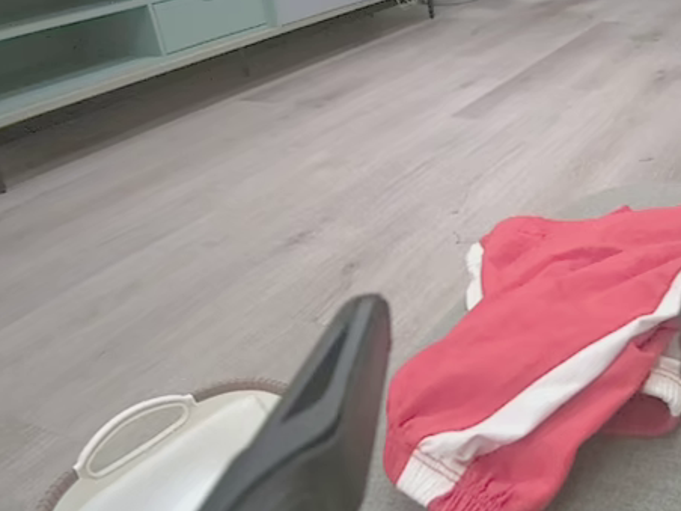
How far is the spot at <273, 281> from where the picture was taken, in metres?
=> 1.300 metres
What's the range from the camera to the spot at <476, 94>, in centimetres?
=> 208.4 centimetres
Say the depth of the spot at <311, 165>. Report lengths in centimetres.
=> 176.0 centimetres
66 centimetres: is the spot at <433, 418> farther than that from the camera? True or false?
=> false
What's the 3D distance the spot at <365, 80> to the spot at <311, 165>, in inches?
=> 27.8 inches
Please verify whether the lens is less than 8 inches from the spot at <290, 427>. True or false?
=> true
